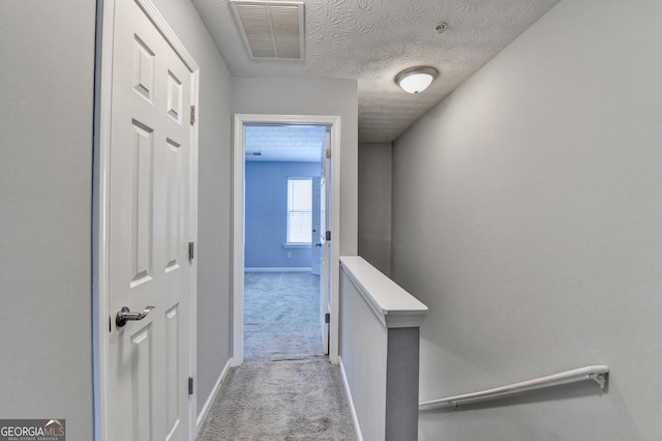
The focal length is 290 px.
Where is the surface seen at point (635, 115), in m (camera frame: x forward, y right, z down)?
(1.19, 1.27, -0.44)

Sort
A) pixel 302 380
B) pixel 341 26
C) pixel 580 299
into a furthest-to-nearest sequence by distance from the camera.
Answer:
pixel 302 380 > pixel 341 26 > pixel 580 299

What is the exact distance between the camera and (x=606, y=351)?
1.32 meters

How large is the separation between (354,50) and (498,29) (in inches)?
35.9

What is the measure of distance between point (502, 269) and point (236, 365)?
87.6 inches

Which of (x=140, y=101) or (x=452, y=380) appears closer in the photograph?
(x=140, y=101)

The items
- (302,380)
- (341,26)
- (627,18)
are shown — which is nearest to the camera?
(627,18)

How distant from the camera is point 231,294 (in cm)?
235

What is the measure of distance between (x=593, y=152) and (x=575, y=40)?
596 millimetres

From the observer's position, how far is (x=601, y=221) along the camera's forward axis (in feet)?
4.40

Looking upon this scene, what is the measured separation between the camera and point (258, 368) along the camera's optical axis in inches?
93.9

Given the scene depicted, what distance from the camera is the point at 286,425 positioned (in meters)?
1.73

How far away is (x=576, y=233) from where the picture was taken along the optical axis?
4.82 ft

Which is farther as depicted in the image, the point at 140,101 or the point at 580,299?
the point at 580,299

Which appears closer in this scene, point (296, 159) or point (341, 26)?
point (341, 26)

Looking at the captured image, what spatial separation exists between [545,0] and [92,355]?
2.56 meters

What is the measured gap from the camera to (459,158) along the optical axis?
266 cm

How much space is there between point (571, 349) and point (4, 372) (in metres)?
2.18

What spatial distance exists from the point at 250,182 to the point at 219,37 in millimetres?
4747

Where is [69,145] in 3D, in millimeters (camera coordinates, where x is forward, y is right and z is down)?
(781, -715, -205)

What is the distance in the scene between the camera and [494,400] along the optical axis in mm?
2045

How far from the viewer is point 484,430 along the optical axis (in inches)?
84.4

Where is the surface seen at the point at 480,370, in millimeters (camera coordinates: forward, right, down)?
(2291, 1200, 1200)
